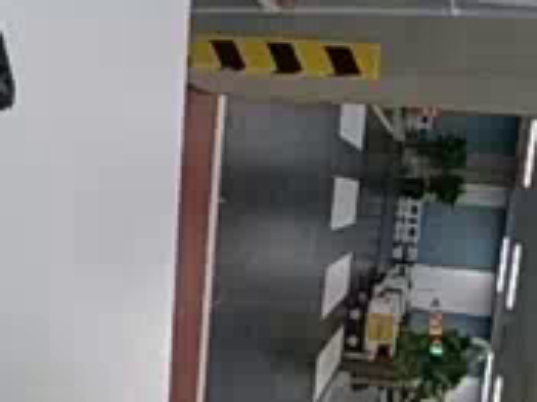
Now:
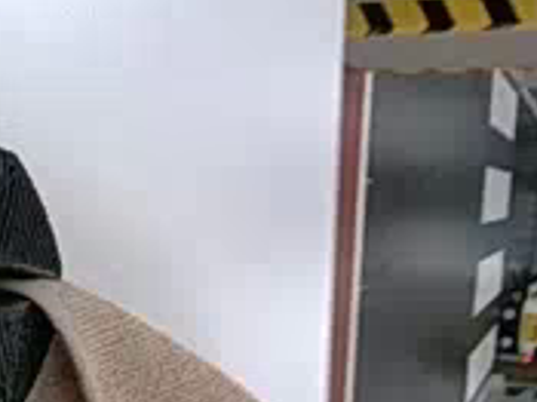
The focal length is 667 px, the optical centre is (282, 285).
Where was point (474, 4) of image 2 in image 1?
[318, 53]
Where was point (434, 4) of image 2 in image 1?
[282, 49]
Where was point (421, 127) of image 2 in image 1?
[274, 143]
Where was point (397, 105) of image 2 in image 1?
[251, 116]
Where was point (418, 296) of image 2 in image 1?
[269, 304]
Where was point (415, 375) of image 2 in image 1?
[266, 381]
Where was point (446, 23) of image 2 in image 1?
[294, 67]
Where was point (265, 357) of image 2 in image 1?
out of view
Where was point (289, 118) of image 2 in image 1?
[128, 281]
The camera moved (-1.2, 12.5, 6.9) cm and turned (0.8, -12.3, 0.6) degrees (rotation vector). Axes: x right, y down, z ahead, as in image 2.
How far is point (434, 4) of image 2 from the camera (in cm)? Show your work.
Same point in image 1: (282, 49)
Lens distortion: small
With the camera's turn undone = (282, 49) rotated by (-0.8, 12.3, -0.6) degrees = (425, 53)
Disparity in y = 53 - 4 = 49 px
Pixels from centre = 53 - 285 = -232 px
Depth = (focal length * move down - pixels from centre * move ahead) / disparity = (667 * 12.5 - (-232) * 6.9) / 49 = (8337.5 - (-1600.8)) / 49 = 9938.3 / 49 = 202.8 cm
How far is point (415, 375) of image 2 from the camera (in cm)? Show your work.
Same point in image 1: (266, 381)
Lens distortion: small
With the camera's turn undone = (266, 381) rotated by (-0.8, 12.3, -0.6) degrees = (412, 392)
Disparity in y = 392 - 375 = 17 px
Pixels from centre = 392 - 285 = 107 px
Depth = (focal length * move down - pixels from centre * move ahead) / disparity = (667 * 12.5 - 107 * 6.9) / 17 = (8337.5 - 738.3) / 17 = 7599.2 / 17 = 447.0 cm
